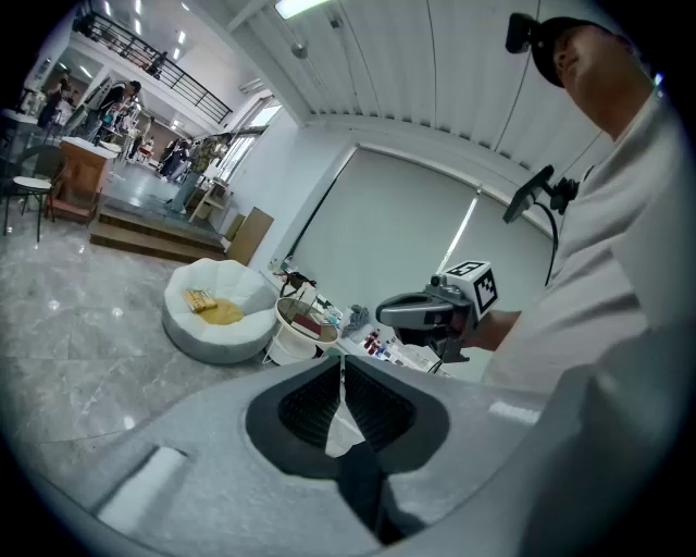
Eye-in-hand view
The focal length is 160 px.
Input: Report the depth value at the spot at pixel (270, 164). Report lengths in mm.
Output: Around 2538mm.
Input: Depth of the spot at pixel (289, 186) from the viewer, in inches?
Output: Estimated at 87.7in.
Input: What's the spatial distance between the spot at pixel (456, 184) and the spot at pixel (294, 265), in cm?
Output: About 229.5cm.
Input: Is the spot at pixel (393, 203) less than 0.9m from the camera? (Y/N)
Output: N
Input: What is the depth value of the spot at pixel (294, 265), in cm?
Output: Depth: 217.2cm.
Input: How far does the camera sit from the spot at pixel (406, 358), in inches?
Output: Depth: 55.6in.
